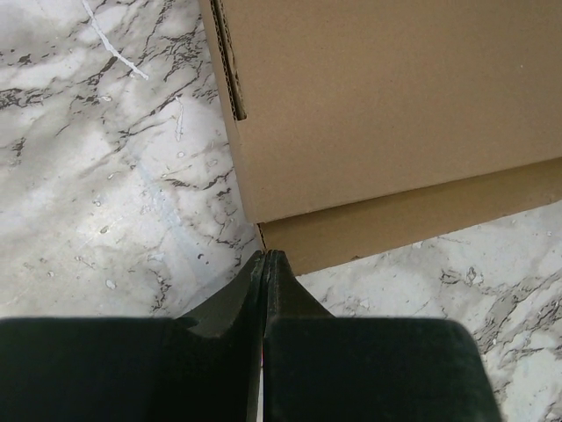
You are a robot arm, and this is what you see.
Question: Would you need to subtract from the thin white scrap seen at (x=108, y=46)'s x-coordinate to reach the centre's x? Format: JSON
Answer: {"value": "no"}

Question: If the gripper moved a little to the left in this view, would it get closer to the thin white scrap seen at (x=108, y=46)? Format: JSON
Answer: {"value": "yes"}

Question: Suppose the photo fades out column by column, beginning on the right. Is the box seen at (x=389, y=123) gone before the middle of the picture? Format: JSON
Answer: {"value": "yes"}

